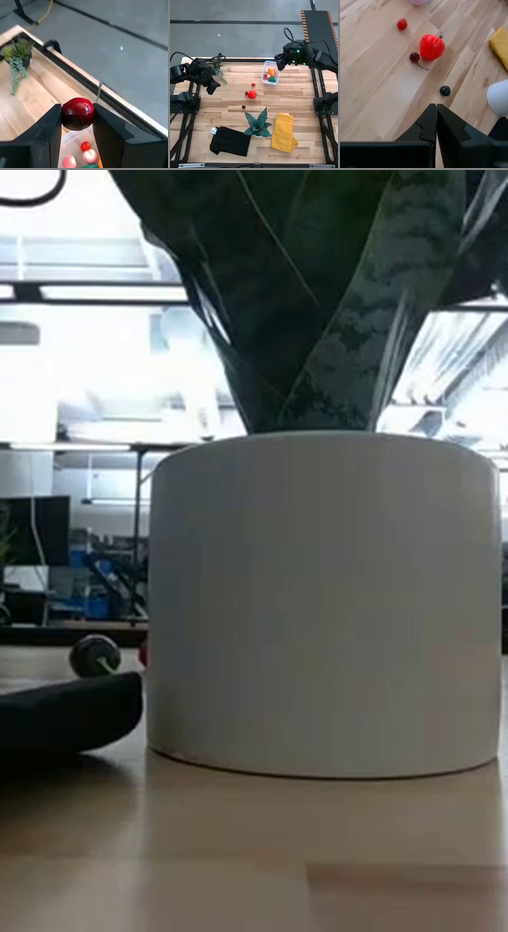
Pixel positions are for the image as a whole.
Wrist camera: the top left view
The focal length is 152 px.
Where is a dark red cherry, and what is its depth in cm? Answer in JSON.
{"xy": [77, 112], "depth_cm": 9.4}
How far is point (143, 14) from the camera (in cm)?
204.0
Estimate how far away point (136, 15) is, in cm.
205.7
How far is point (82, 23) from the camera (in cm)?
217.5
